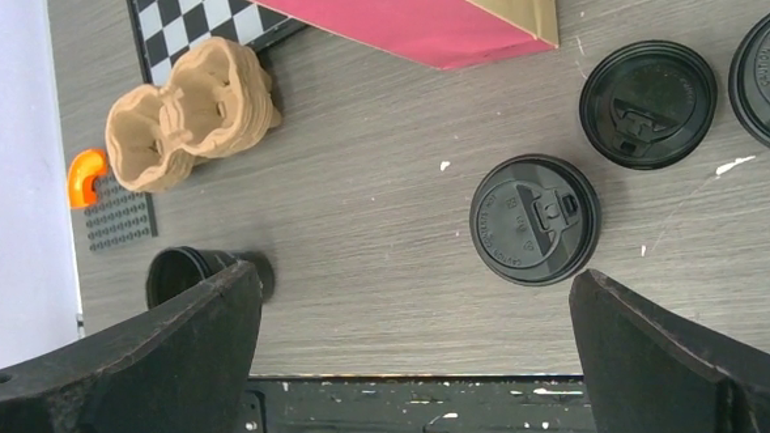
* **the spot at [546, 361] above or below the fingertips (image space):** below
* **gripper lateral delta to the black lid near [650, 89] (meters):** right: 0.167
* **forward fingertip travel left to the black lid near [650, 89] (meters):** 0.250
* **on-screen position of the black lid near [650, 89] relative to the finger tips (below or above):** above
